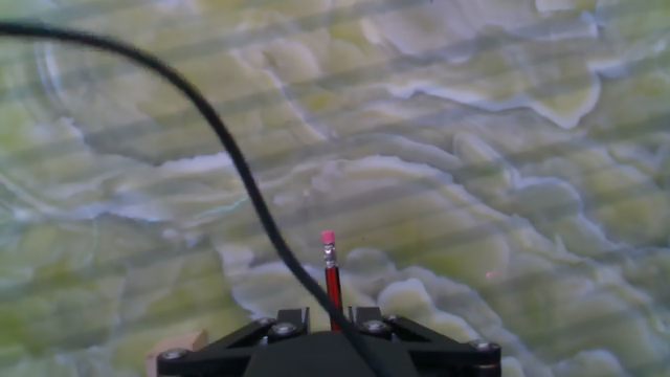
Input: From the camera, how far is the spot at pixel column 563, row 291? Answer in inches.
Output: 12.2
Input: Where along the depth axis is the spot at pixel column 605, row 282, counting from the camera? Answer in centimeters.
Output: 31.2
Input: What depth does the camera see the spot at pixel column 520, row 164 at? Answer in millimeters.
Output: 308
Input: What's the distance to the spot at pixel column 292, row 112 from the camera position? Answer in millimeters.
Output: 299
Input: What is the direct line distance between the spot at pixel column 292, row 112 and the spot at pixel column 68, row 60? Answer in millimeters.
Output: 140
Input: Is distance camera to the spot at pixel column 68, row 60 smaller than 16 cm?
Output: nope
